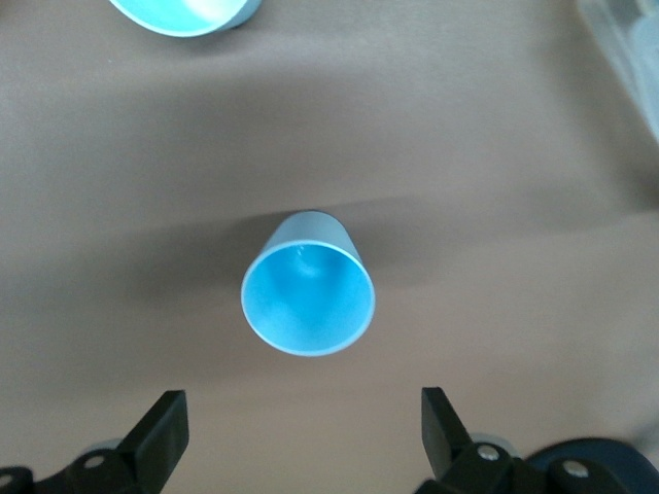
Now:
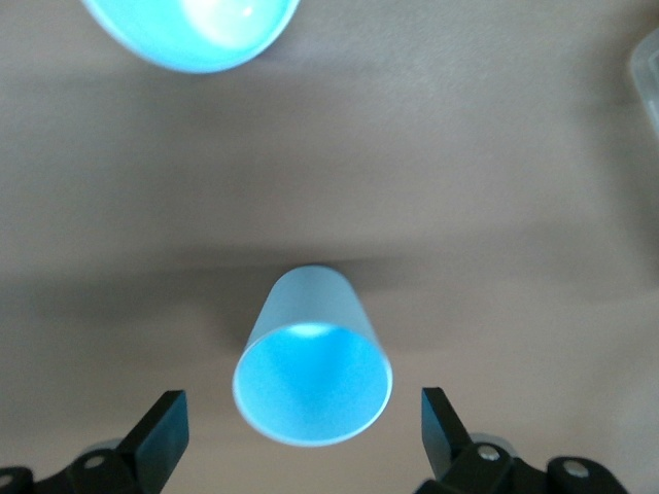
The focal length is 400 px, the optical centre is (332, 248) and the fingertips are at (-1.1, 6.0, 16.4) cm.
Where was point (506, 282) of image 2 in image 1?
[487, 218]
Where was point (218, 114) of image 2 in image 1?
[216, 82]
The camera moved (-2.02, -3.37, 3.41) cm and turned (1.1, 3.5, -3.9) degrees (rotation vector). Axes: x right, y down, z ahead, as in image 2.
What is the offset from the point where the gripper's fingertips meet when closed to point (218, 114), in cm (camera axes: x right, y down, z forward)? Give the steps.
In image 1: (216, 82)
Lens distortion: small
With the camera's turn undone = (216, 82) rotated by (-1.1, -3.5, 3.9) degrees = (202, 79)
Shift in y = 79 − 114 = -35 px
Pixels from centre = 79 − 248 = -169 px
Depth = (focal length × move down − pixels from centre × move ahead) / shift = (400 × (-3.37) − (-169) × 3.41) / (-35) = (-1348 − (-576.29)) / (-35) = -771.71 / (-35) = 22.0 cm
Right of the camera = (x − centre x) × depth / focal length = (218 − 332) × 22.0 / 400 = -6.3 cm
Down from the camera = (y − centre y) × depth / focal length = (114 − 248) × 22.0 / 400 = -7.4 cm
Offset = (right, down, depth) − fingertips = (-6.3, -7.4, 22.0) − (-1.1, 6.0, 16.4) = (-5.2, -13.4, 5.6) cm
Would the fingertips close on that exact spot? no
